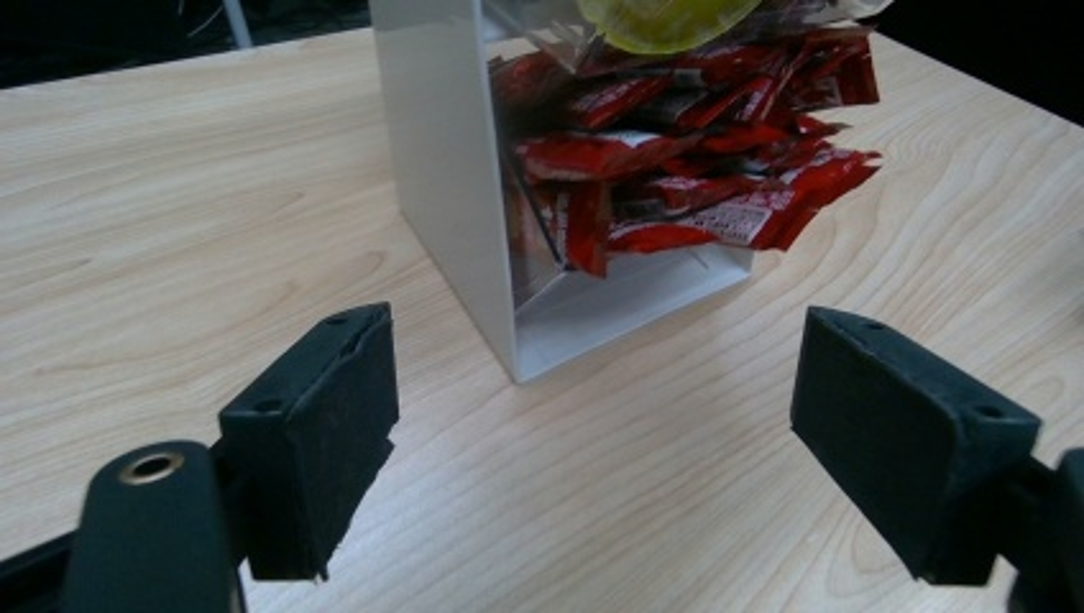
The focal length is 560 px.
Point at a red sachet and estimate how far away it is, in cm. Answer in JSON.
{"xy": [563, 157], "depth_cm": 14.7}
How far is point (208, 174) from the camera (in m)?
0.30
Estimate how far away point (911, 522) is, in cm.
7.1
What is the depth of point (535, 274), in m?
0.19
